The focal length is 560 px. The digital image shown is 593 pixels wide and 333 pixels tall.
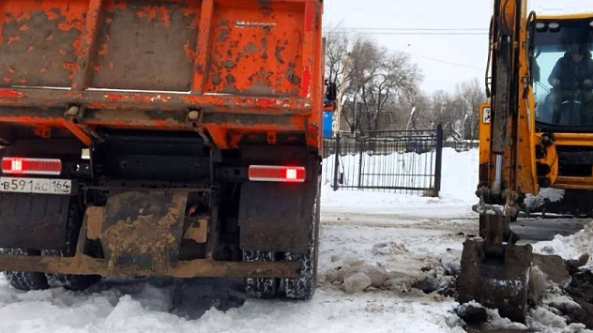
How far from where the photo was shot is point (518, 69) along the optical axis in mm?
4847

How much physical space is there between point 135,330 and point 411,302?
2313mm

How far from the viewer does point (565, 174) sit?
7746 millimetres

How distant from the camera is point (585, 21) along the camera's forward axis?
7.99 m

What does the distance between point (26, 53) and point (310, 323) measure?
293cm

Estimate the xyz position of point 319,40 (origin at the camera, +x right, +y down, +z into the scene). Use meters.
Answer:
(0.18, -0.98, 4.35)

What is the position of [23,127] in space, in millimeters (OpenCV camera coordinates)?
(-2131, -313, 4590)

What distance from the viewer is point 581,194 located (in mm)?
8181

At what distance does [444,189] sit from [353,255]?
34.7 feet

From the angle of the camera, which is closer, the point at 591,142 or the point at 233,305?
the point at 233,305

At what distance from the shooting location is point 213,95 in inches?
159

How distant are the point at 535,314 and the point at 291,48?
2.97m

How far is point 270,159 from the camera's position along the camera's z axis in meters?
4.52

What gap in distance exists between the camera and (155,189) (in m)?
4.49

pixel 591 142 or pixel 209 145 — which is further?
pixel 591 142

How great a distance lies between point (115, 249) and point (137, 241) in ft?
0.55

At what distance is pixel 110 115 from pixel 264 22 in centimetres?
133

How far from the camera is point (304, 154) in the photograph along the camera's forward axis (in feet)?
14.7

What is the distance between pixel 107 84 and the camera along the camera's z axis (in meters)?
4.21

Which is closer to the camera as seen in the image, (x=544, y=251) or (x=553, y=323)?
(x=553, y=323)

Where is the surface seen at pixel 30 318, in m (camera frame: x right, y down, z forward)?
(-1.90, 1.09, 4.23)
